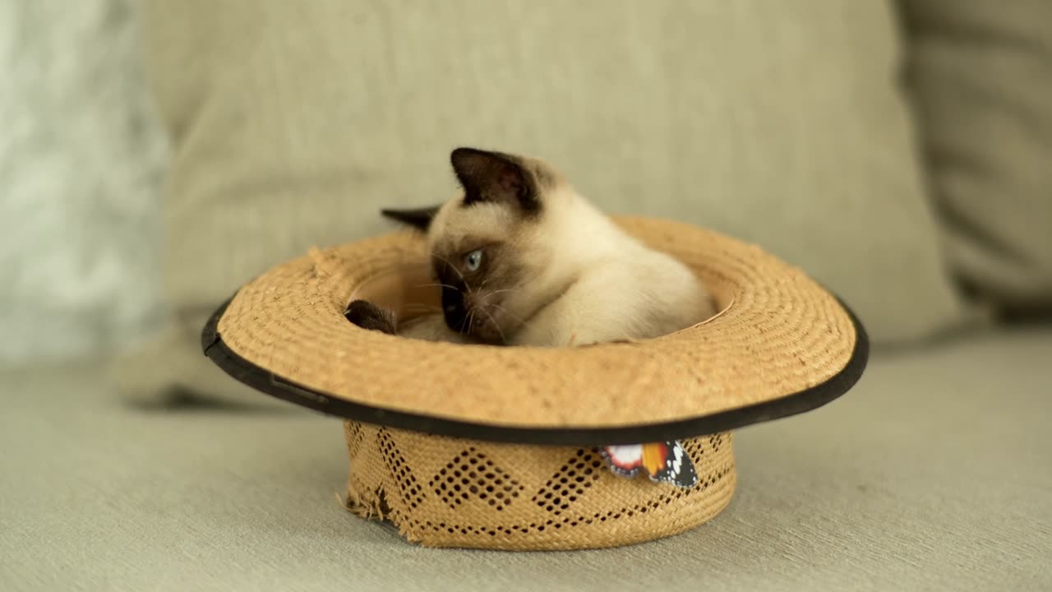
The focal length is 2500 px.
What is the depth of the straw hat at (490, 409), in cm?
97.5
